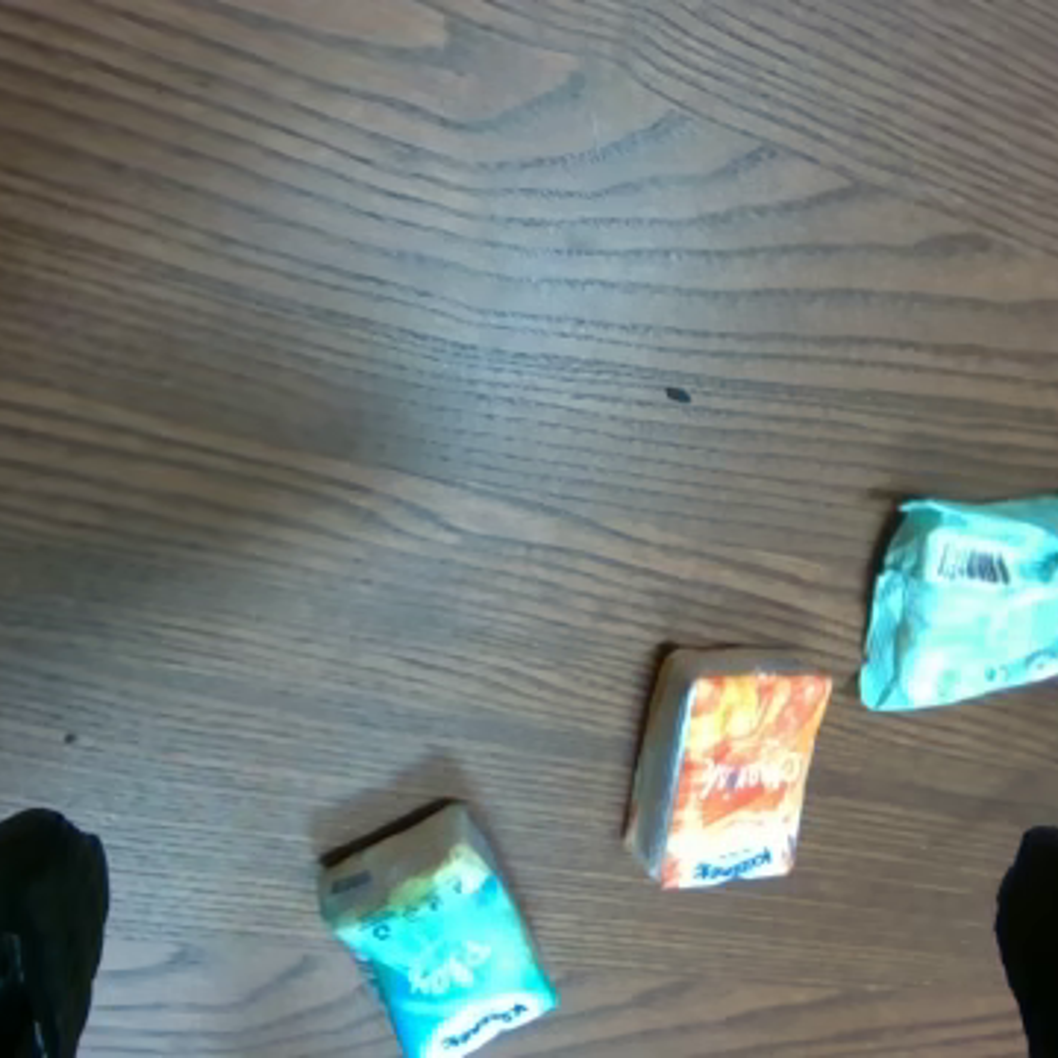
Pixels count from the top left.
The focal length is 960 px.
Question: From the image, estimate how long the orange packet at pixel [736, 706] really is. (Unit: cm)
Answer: 7.8 centimeters

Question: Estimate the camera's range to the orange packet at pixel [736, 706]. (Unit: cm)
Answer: 29.7 centimeters

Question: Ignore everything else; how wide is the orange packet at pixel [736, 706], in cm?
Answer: 5.5 centimeters

